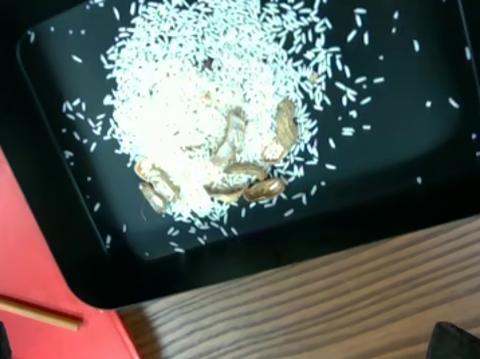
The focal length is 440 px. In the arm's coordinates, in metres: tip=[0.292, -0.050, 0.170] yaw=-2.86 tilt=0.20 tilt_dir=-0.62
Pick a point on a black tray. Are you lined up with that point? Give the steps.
Black tray: at (445, 162)
Going straight down, the gripper lands at: (254, 164)
Gap right in the picture: about 0.109 m
Gap up in the picture: about 0.005 m
Picture right, in the arm's axes = (cos(yaw), sin(yaw)) = (cos(-2.86), sin(-2.86)) = (-0.961, -0.278)
Picture up, in the arm's axes = (-sin(yaw), cos(yaw)) = (0.278, -0.961)
Move = gap right * picture right + gap up * picture up = 0.109 * (-0.961, -0.278) + 0.005 * (0.278, -0.961) = (-0.103, -0.035) m
Target = tip + move = (0.292, -0.050) + (-0.103, -0.035) = (0.189, -0.085) m
Length of the move = sqrt((-0.103)^2 + (-0.035)^2) = 0.109 m
Lined up (within 0.02 m)? 0.109 >= 0.02, so no
